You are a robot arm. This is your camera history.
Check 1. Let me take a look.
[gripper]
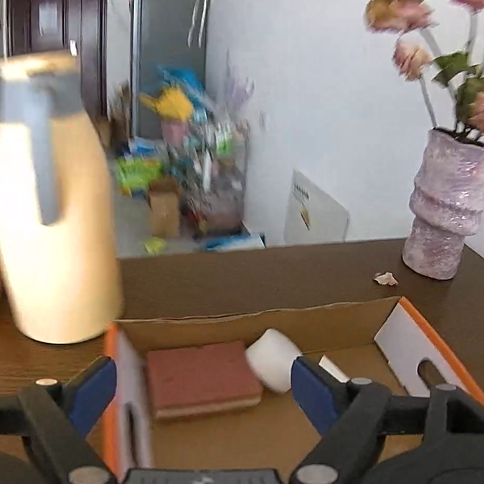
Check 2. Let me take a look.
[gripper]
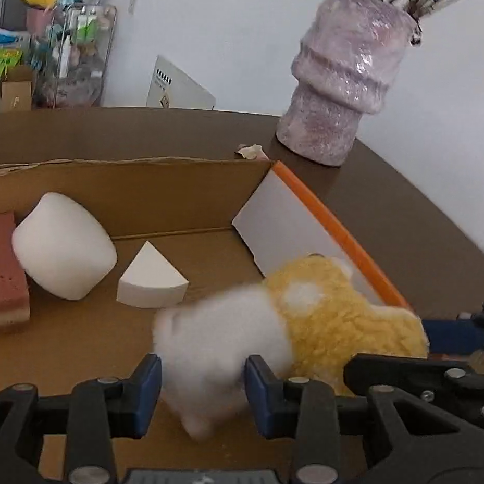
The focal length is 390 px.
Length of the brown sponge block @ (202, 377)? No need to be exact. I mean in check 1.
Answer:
roughly 10 cm
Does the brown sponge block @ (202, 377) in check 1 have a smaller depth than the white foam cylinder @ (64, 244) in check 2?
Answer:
no
